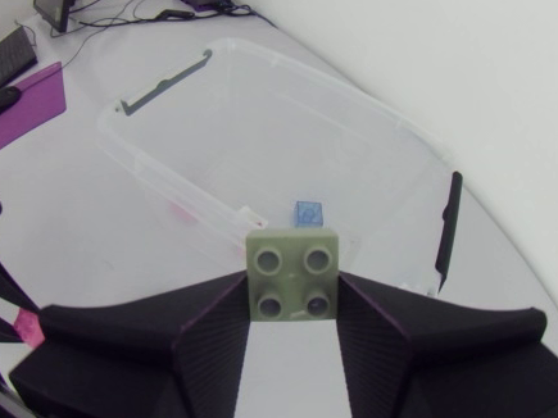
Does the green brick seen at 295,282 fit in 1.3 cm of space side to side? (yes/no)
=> No
